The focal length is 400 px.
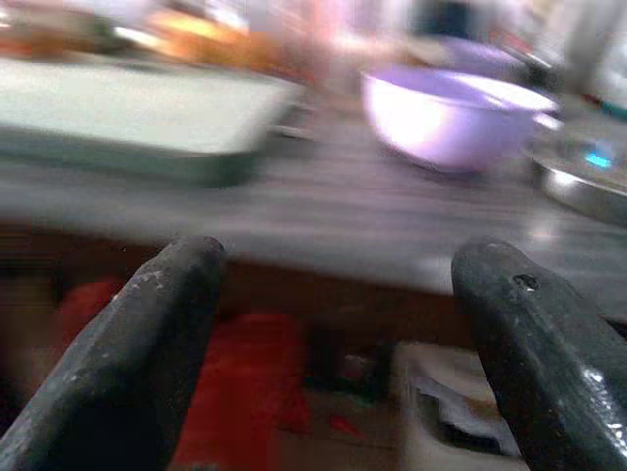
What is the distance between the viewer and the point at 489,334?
80 mm

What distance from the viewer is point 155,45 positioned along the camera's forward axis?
0.456m

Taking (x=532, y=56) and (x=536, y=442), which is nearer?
(x=536, y=442)

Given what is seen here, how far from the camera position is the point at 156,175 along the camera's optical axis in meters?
0.220

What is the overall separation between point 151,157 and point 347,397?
0.818 meters

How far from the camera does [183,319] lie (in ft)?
0.232

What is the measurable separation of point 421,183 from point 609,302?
11.8 centimetres

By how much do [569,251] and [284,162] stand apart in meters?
0.171

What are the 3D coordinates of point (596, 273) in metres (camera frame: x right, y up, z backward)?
(0.138, -0.020, -0.191)

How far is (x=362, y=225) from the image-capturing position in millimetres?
204

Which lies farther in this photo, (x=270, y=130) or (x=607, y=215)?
(x=270, y=130)

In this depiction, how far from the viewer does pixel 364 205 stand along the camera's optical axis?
0.726ft

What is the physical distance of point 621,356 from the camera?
0.185 feet

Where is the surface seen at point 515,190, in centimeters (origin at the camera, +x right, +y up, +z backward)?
(13.2, 2.8, -25.8)

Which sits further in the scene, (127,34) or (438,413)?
(438,413)

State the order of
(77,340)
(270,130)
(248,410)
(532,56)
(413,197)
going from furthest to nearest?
(532,56) > (248,410) > (270,130) > (413,197) > (77,340)

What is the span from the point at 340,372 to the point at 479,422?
35.3 cm

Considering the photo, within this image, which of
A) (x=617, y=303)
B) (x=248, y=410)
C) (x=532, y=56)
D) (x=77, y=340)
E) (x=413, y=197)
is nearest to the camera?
(x=77, y=340)

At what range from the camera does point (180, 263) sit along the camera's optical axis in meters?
0.078

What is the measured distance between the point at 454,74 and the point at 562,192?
14.5 centimetres

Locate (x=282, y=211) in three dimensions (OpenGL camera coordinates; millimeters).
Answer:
(-17, 11, -207)

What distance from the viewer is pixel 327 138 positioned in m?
0.300
